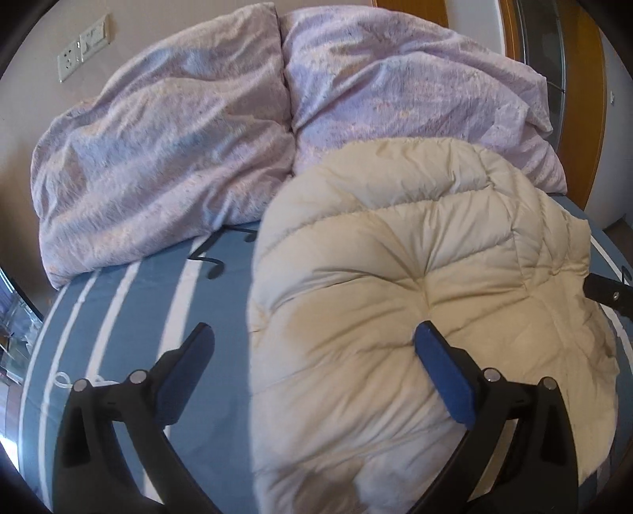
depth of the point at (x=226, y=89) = 259 millimeters
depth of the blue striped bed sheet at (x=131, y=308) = 253 millimeters
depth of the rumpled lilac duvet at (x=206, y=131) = 269 millimeters
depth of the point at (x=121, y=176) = 275 millimeters
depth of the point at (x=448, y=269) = 141 millimeters
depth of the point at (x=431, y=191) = 148 millimeters
